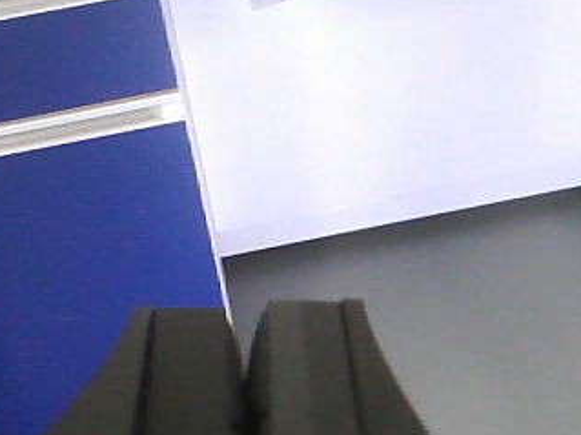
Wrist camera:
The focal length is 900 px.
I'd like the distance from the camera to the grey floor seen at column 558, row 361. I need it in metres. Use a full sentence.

By my estimate, the grey floor seen at column 558, row 361 is 1.25 meters from the camera.

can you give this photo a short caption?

a dark gripper points toward a white panel beside a blue surface with pale trim.

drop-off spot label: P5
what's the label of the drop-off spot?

the drop-off spot is labelled P5.

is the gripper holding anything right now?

nothing that i can see

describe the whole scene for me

two dark gripper fingers come up from the bottom of the view. on the left there's a deep blue surface crossed by a pale strip, and a big white panel fills the upper right. below the panel is a plain grey area, and no loose objects stand out.

